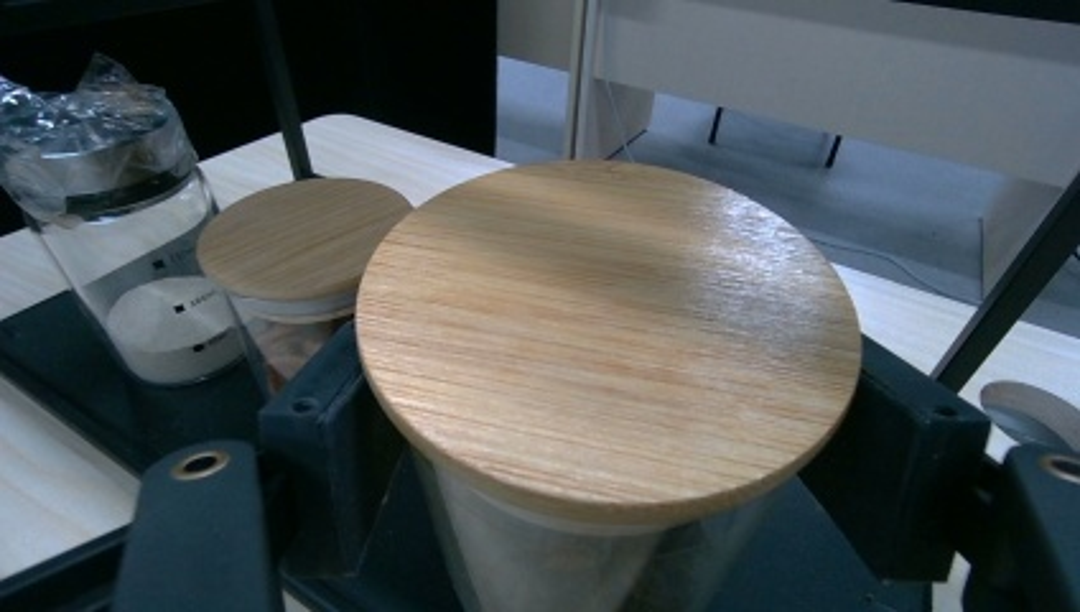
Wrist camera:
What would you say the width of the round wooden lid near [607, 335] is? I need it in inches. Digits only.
2.2
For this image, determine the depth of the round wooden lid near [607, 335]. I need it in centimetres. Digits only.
6.1
